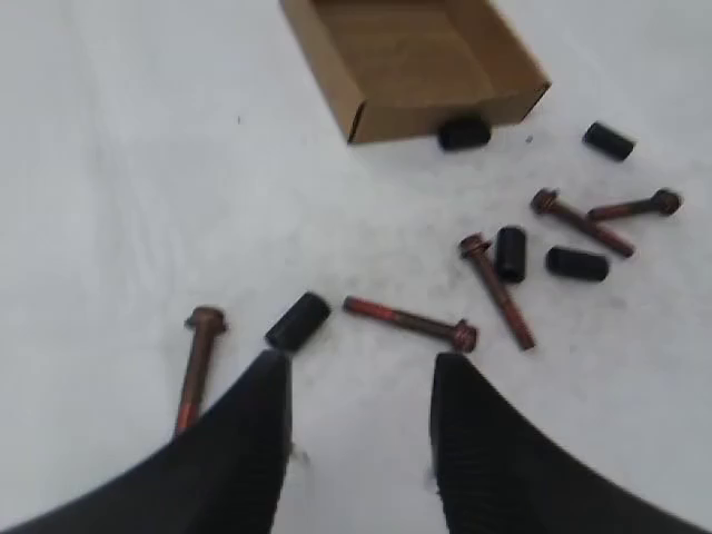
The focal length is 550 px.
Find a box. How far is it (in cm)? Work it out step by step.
Location: (402, 66)
Opposite edges: (313, 71), (542, 71)
Size in the image = 542 − 313 = 229 px
Actual size ≈ 17.1 cm
Depth = focal length × actual size ÷ size in the image = 550 × 17.1 ÷ 229 = 41.1 cm
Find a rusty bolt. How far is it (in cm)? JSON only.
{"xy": [665, 200], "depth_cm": 39.4}
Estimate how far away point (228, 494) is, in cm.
6.7
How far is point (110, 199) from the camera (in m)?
0.30
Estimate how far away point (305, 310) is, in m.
0.28
